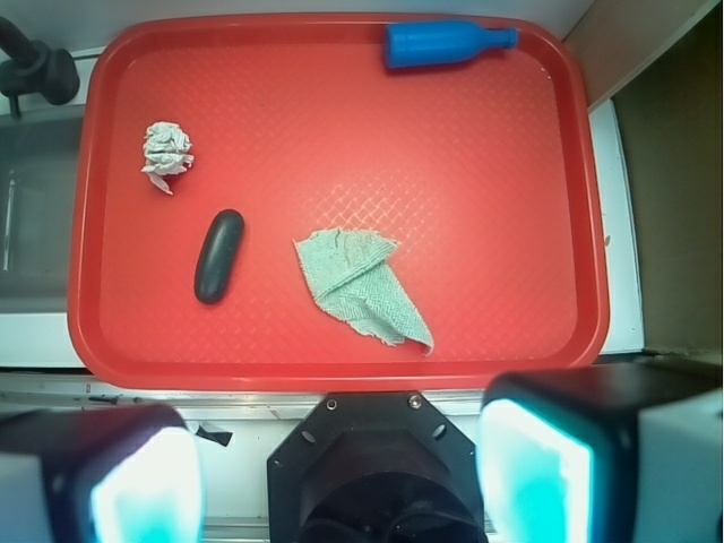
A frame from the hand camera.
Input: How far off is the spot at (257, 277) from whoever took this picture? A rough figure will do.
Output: 330 millimeters
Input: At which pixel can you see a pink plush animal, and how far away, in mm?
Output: I can't see the pink plush animal here.
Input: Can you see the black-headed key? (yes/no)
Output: No
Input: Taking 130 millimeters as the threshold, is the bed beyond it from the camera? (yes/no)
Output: No bed in view, so I can't say.
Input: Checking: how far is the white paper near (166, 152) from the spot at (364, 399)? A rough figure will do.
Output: 269 millimeters
